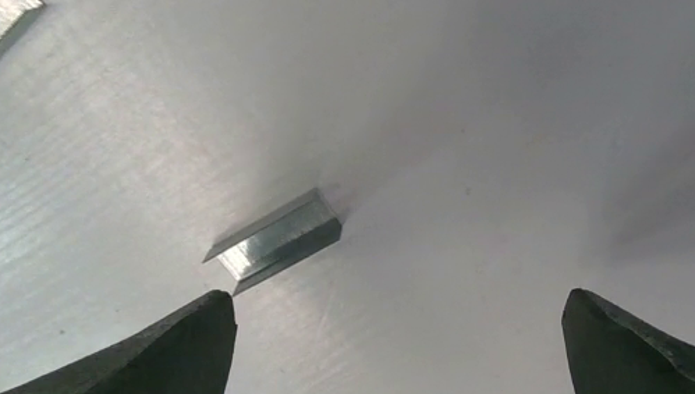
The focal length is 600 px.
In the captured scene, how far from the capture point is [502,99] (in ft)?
0.456

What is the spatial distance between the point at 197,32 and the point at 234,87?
1.4cm

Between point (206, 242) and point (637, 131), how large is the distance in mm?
113

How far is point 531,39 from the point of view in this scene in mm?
133

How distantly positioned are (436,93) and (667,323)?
93 millimetres

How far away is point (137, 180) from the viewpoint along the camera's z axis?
158mm

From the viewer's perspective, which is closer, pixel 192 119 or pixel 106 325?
pixel 192 119

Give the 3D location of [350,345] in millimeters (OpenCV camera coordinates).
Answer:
(1, 44, 173)

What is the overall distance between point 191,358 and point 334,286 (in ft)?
0.176

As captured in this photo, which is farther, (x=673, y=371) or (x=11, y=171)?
(x=11, y=171)

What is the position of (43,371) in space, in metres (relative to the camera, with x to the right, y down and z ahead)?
(-0.092, 0.053, 0.188)

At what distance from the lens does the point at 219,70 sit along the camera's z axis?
14.4cm

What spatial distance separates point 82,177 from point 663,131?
0.473 ft

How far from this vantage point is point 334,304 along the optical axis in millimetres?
168

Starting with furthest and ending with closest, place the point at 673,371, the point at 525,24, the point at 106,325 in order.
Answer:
the point at 106,325 > the point at 525,24 > the point at 673,371

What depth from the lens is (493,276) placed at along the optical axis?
15.9cm

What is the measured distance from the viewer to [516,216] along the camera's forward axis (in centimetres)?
15.1

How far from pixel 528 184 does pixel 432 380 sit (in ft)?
0.224

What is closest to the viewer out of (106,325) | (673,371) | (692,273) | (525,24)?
(673,371)

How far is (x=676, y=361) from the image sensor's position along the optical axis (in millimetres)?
89

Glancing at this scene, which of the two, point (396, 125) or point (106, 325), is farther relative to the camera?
point (106, 325)

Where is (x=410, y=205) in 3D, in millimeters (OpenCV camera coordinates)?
(16, 2, 153)

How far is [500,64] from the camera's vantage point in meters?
0.136
